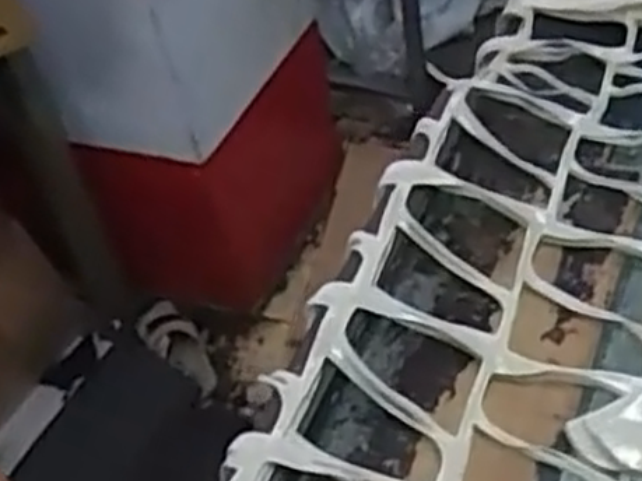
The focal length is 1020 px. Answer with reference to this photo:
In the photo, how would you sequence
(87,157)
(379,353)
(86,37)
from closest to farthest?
(379,353)
(86,37)
(87,157)

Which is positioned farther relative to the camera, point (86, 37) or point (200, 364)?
point (200, 364)

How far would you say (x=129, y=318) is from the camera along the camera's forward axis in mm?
2194

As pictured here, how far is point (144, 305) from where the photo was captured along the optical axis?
2202mm

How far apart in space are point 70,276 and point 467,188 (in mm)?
1551

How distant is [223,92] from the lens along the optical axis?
182.4 centimetres

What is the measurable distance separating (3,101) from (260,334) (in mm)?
637

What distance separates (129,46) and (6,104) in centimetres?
24.8

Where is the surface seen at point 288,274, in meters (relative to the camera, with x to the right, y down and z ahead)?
(-0.065, 0.076, 2.299)

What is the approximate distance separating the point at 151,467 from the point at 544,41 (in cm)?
132.2

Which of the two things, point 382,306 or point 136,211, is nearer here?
point 382,306

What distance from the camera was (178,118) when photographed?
1830 mm

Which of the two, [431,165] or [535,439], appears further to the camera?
[431,165]

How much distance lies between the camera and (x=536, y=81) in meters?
0.86

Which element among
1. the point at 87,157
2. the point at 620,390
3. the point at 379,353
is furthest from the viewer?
the point at 87,157

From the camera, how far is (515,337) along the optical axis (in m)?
0.66

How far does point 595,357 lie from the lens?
25.54 inches

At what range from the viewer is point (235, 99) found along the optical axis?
183.1 centimetres

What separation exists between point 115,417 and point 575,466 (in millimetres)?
1544

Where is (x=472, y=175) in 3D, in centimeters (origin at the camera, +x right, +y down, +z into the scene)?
(11.1, -4.8, 75.1)

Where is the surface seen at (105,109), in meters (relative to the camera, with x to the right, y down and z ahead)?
(-0.357, -0.222, 1.873)

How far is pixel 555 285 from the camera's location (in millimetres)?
683

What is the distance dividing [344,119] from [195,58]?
0.92 m
